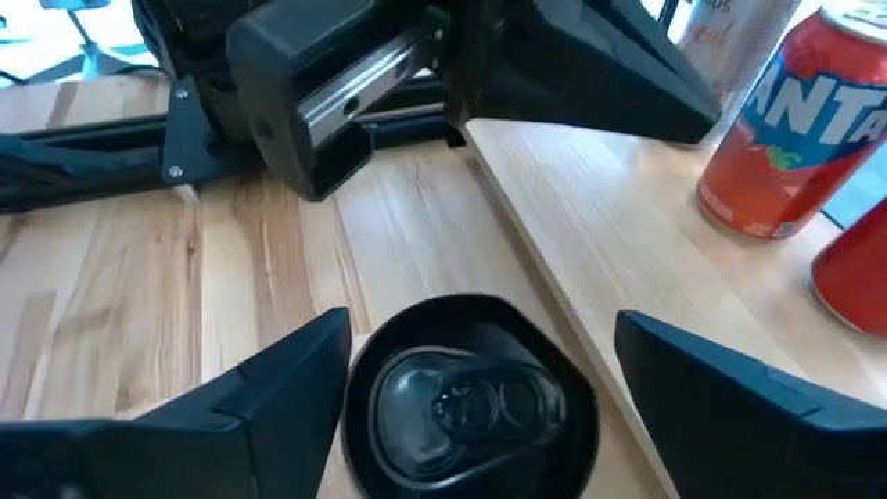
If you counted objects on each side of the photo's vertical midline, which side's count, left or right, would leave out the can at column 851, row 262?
left
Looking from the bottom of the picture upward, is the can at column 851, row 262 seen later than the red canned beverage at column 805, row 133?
no
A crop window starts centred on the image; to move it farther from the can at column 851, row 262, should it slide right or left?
left
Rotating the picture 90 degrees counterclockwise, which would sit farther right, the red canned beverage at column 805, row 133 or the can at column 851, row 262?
the can
